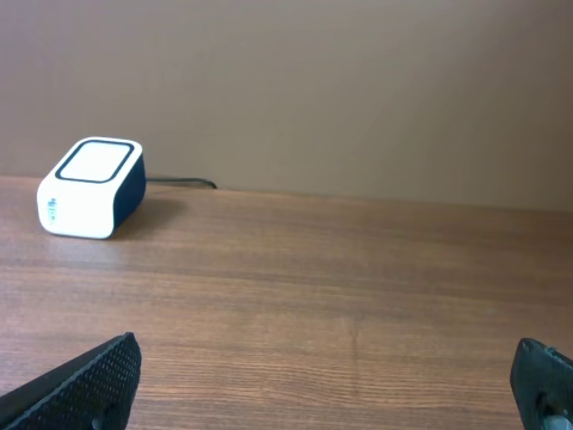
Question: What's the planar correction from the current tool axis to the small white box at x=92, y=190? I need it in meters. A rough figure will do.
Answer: Left: 0.27 meters and down: 0.09 meters

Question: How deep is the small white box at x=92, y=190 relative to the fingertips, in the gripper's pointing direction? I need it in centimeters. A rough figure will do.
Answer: 34 centimeters

